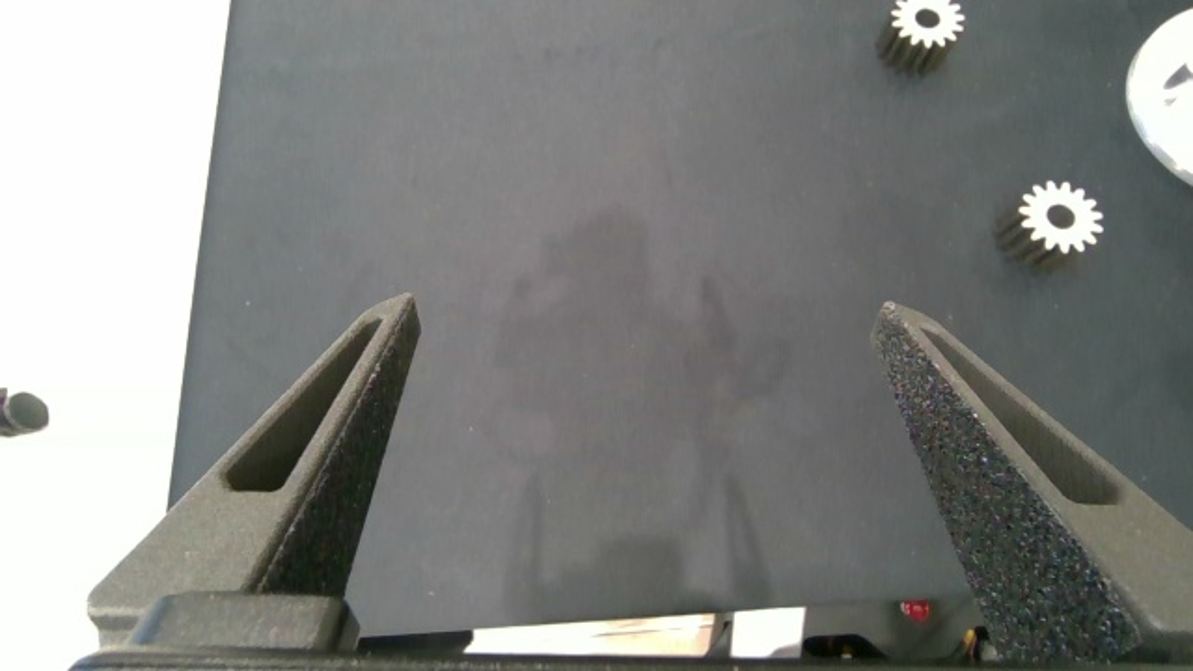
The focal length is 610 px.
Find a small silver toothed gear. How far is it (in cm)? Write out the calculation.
Position in the image: (1050, 230)
Endpoints: (1022, 201), (1080, 251)
Size in the image = sqrt((1080 - 1022)^2 + (251 - 201)^2) = 77 px
True size: about 3.9 cm
Depth = focal length * true size / size in the image = 610 * 3.9 / 77 = 30.9 cm
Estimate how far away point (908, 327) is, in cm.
11.2
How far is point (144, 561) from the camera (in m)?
0.067
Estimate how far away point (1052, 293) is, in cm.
33.7
